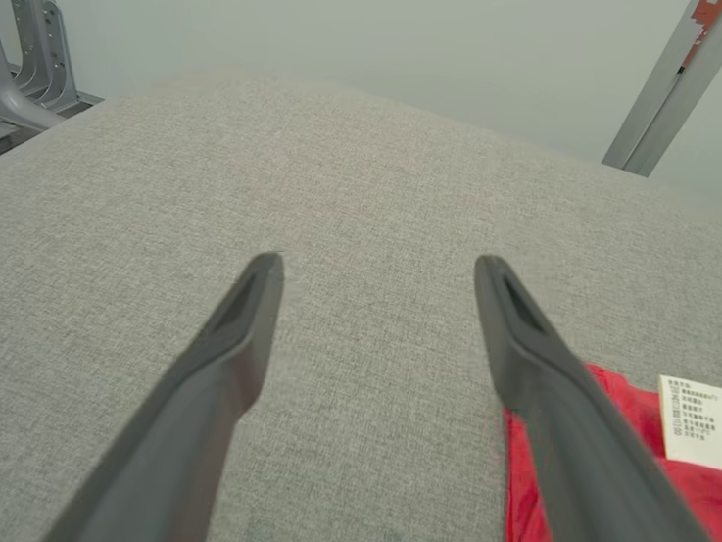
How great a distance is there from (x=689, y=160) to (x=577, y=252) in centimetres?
52.7

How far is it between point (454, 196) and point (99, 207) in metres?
0.22

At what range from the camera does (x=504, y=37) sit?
2.096 ft

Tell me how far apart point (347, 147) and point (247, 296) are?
0.27m

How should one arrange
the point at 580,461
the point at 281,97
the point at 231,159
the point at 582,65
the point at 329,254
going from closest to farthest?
the point at 580,461 → the point at 329,254 → the point at 231,159 → the point at 281,97 → the point at 582,65

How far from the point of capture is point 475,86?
689 mm

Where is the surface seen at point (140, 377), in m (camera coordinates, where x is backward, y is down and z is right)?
(-0.197, 0.044, -0.090)

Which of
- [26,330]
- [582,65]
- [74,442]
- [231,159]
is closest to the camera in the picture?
[74,442]

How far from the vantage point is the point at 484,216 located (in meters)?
0.31

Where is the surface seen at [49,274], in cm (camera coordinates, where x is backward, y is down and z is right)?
(-22.6, 0.2, -14.9)

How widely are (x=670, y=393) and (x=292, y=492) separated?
0.15 meters

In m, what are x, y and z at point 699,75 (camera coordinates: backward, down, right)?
(-0.603, -0.259, 0.451)

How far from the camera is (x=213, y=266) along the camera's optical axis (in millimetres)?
243

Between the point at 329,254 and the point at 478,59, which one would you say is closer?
the point at 329,254

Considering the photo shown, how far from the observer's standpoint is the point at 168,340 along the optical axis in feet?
0.69

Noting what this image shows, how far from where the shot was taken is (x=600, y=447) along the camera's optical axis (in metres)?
0.06

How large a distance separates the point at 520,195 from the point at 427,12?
1.422ft

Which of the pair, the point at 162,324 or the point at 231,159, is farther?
the point at 231,159

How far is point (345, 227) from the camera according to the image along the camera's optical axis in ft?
0.92

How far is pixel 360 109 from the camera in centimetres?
41.0

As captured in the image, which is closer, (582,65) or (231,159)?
(231,159)

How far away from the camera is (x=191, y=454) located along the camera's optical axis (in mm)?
67

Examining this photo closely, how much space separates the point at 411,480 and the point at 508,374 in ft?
0.40
